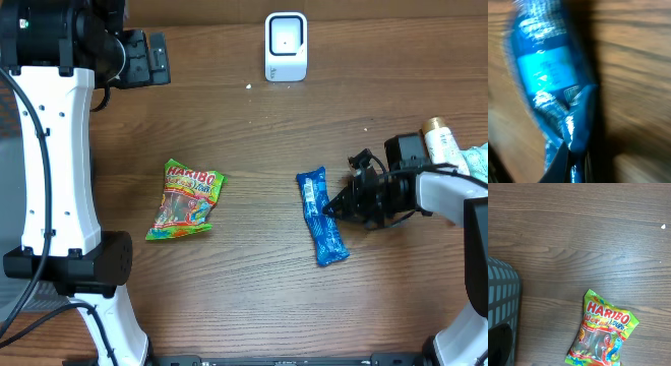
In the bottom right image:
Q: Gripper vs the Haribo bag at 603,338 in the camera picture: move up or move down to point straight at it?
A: down
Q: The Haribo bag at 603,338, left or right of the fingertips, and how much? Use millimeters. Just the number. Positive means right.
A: 15
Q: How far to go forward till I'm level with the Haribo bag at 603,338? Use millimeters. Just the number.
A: 204
